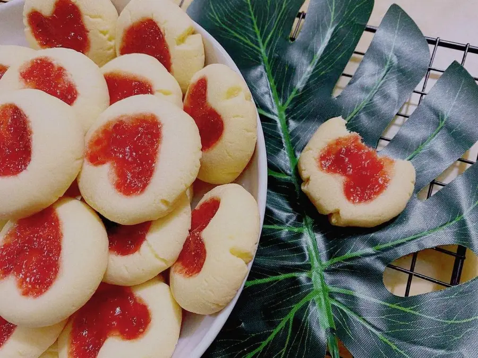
Note to self: check how much farther pixel <417, 284> is from the camera than the red jam filling near <127, 150>. Measure in centimetres. Leave out the unit.
4.9
What's nearer the camera in this picture, the shortbread cookie near <139, 159> or pixel <360, 125>?
shortbread cookie near <139, 159>
Distance between pixel <417, 284> and the shortbread cookie near <139, 159> please
Measure in centimetres. Leave out the unit.
13.9
So how far away from us is pixel <469, 290> in this picture? Measure in centimetres. Leave out the unit.
24.8
